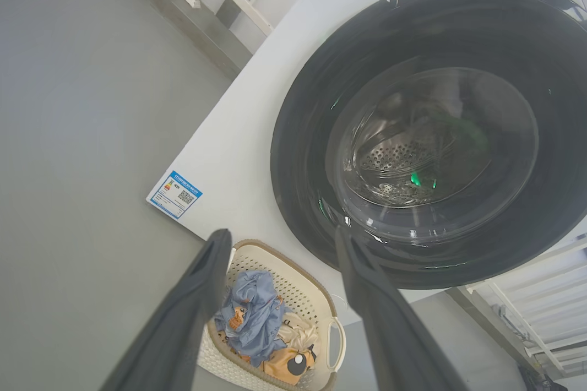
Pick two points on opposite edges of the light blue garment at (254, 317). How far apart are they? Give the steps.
Actual size ≈ 14.4 cm
Edges: (233, 287), (277, 349)
Size in the image = √((277 − 233)² + (349 − 287)²) = 76 px
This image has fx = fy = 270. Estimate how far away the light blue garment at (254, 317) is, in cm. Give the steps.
Distance = focal length × actual size ÷ size in the image = 270 × 14.4 ÷ 76 = 51.2 cm
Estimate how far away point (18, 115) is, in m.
0.471
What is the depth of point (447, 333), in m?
1.293
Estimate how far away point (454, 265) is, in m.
0.481
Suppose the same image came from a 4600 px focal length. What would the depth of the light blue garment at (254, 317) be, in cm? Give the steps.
Distance = focal length × actual size ÷ size in the image = 4600 × 14.4 ÷ 76 = 871.6 cm
